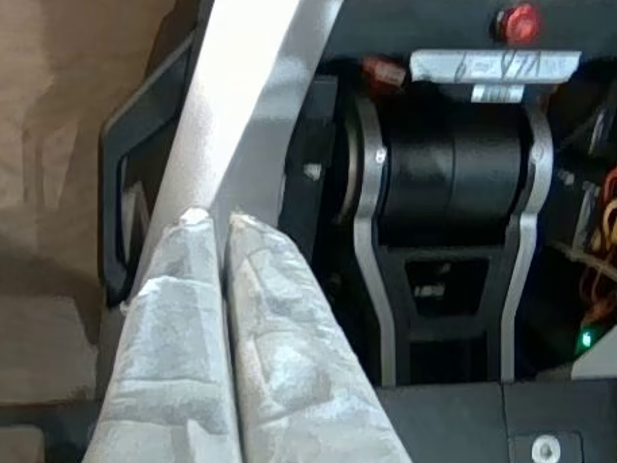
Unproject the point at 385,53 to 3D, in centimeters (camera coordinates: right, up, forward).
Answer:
(5.2, 12.9, 67.2)

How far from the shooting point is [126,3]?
83.0cm

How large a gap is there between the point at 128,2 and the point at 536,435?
62.8cm

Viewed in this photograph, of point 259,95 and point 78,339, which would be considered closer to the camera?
point 259,95

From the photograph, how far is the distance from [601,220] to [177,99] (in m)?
0.403

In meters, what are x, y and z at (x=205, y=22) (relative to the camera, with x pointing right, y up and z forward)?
(-0.075, 0.148, 0.632)

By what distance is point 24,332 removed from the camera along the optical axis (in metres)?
0.935

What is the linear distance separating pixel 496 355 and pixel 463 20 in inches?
12.60

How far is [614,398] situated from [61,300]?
0.692 m

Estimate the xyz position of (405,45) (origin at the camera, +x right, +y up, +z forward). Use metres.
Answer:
(0.066, 0.134, 0.671)

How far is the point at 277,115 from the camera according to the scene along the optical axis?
0.666 m

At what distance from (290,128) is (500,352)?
0.314 metres

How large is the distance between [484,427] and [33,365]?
73.3 centimetres

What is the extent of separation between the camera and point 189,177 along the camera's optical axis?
66.8 cm

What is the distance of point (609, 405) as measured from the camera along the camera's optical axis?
35.1 centimetres

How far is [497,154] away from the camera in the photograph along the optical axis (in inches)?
30.79

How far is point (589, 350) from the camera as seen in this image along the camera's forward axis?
823mm

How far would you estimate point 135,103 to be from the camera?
65.1cm

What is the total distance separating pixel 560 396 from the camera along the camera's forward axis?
1.129 feet
